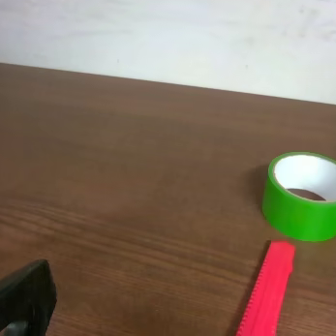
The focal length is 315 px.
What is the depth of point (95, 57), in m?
0.66
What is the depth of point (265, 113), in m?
0.55
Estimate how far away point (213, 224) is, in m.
0.33
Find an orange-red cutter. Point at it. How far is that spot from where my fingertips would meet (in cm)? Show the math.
Where the fingertips would meet: pixel (205, 276), depth ≈ 9.5 cm
Orange-red cutter: pixel (268, 288), depth ≈ 26.5 cm
Forward = object depth - fingertip depth = 26.5 - 9.5 = 17.0 cm
Right of the fingertips ≈ 5.3 cm
Down from the fingertips ≈ 7.3 cm
Total distance = √(forward² + right² + down²) = √(17.0² + 5.3² + 7.3²) = 19.2 cm
